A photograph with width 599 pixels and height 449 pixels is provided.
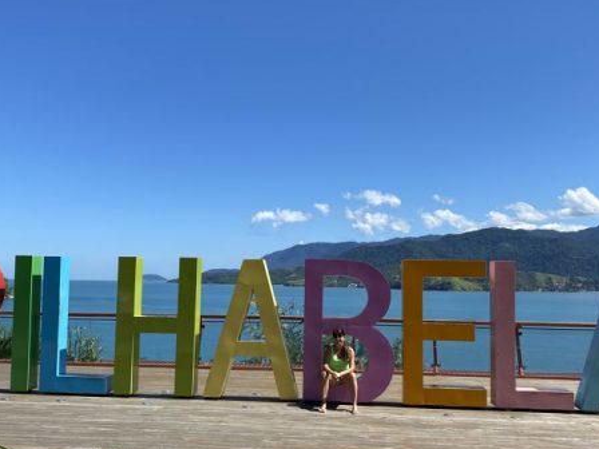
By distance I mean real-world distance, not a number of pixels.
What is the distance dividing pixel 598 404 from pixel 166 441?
6516 millimetres

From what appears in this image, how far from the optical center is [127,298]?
379 inches

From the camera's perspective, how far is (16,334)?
9674 millimetres

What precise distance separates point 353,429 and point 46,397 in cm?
515

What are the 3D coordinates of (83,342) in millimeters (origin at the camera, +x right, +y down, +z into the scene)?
(-5306, 2914, 14297)

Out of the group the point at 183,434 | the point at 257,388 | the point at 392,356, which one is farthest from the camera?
the point at 257,388

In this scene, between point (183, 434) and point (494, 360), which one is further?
point (494, 360)

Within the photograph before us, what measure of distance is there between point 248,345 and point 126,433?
106 inches

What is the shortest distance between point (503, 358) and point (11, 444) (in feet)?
22.6

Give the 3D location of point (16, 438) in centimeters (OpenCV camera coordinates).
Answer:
(-330, 250, 672)

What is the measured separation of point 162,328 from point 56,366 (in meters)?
1.93

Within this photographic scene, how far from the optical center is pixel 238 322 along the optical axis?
375 inches

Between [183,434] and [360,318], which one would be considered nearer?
[183,434]

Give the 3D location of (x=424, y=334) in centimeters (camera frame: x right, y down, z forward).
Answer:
(196, 173, 921)

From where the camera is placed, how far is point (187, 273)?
9706 millimetres

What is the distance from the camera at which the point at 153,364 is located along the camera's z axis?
13402mm

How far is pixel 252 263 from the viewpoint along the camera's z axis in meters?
9.67

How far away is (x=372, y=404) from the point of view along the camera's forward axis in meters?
9.31

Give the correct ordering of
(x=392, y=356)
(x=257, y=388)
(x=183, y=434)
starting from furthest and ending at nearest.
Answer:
(x=257, y=388) → (x=392, y=356) → (x=183, y=434)

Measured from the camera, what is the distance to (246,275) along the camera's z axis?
9643 mm

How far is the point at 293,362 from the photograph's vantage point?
13.7 m

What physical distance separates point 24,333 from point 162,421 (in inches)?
133

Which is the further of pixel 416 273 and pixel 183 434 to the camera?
pixel 416 273
